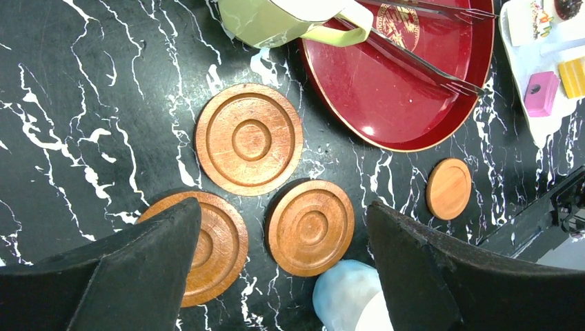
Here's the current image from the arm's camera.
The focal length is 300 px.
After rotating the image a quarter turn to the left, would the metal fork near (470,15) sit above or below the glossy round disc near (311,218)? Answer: above
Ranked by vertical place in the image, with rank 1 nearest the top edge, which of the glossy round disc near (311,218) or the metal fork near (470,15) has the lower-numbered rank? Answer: the metal fork
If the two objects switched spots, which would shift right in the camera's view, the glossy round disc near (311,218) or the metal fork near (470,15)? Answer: the glossy round disc
